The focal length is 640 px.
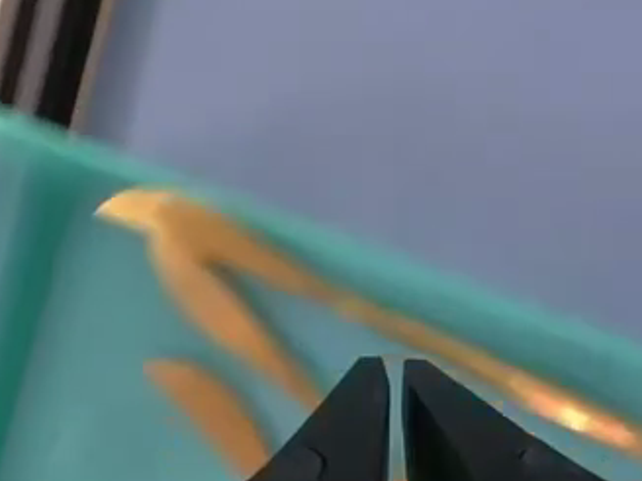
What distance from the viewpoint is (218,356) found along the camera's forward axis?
191 millimetres

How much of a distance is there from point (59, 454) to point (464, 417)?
165 millimetres

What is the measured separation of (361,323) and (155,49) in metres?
0.100

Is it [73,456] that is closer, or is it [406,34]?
[406,34]

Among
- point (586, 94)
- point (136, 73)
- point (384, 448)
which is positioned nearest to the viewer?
point (384, 448)

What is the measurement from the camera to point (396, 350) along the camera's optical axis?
18.3cm

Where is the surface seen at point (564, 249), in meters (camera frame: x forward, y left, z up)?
(0.173, -0.067, -0.003)

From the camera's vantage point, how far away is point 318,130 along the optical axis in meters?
0.183

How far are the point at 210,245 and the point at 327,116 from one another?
0.166ft

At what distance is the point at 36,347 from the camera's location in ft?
0.655

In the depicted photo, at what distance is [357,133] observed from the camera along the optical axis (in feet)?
0.594

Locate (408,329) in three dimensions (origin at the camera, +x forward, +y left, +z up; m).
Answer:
(0.182, -0.025, -0.026)

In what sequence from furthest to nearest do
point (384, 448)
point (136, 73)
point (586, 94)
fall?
point (136, 73), point (586, 94), point (384, 448)

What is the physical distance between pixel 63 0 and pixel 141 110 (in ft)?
0.116

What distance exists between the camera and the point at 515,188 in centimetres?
17.5

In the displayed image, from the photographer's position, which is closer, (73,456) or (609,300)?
(609,300)

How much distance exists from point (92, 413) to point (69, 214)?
0.063 meters

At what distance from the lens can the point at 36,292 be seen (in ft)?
0.637

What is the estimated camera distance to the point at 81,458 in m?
0.200

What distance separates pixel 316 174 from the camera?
18.4 cm

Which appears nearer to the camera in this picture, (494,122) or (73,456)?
(494,122)

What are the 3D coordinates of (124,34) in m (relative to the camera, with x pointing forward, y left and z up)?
(0.191, 0.058, 0.061)

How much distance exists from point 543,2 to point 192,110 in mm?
102
